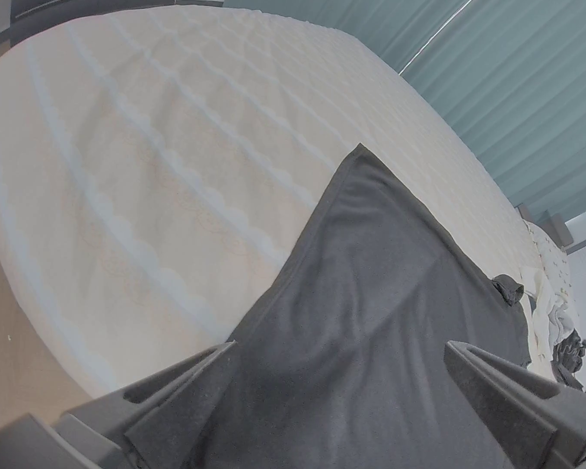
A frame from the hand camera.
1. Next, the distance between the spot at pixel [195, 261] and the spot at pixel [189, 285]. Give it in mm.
I get 19 mm.
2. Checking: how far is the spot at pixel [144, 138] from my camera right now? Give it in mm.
190 mm from the camera.
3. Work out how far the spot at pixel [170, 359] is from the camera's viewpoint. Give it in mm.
Approximately 129 mm.
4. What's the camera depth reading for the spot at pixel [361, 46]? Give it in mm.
Estimated at 881 mm.
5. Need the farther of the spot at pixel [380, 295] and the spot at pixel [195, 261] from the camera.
The spot at pixel [380, 295] sits farther back.
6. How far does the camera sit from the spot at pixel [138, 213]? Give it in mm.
Around 163 mm.
